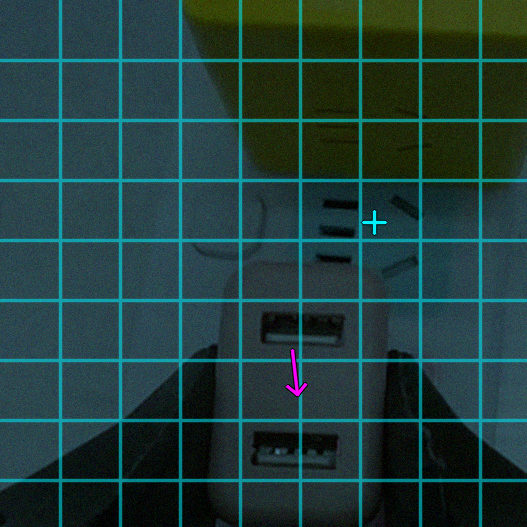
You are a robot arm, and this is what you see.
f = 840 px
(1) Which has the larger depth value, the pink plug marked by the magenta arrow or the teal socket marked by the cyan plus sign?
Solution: the teal socket
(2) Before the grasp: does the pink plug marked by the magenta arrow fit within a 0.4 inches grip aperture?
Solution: nope
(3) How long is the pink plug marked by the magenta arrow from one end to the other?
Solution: 1.5 inches
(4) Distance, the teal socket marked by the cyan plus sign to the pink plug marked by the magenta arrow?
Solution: 2.3 inches
